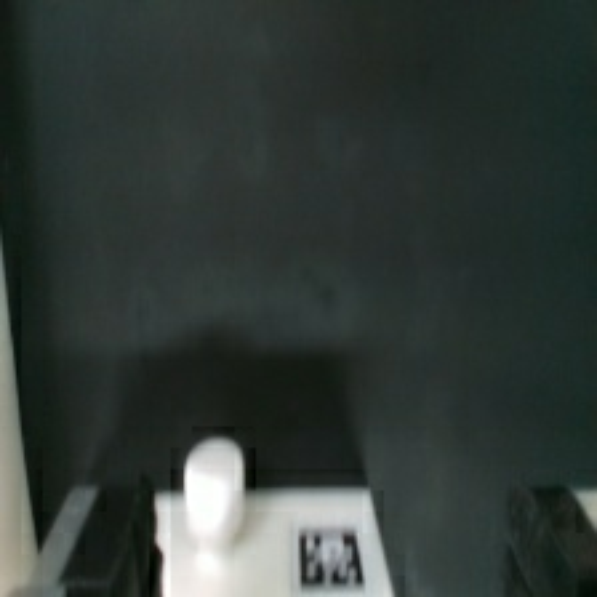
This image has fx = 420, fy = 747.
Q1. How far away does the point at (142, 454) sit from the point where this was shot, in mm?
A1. 159 mm

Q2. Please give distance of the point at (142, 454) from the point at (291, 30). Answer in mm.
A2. 103 mm

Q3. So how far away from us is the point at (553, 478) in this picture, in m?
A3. 0.166 m

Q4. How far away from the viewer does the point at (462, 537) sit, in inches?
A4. 6.6 in

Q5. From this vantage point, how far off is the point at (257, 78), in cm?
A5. 14.3 cm

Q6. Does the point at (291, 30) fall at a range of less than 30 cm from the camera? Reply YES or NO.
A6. YES

